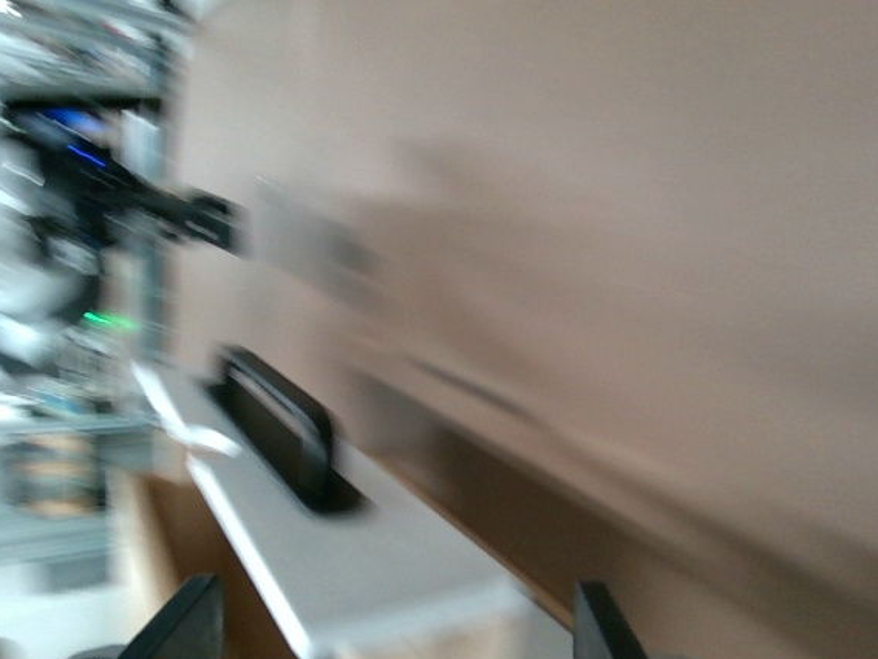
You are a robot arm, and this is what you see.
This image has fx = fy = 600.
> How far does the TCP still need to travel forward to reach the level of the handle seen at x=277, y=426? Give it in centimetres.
roughly 14.0 cm
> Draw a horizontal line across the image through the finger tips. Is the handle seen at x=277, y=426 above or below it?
above
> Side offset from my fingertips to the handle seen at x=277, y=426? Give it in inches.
left 2.8 in
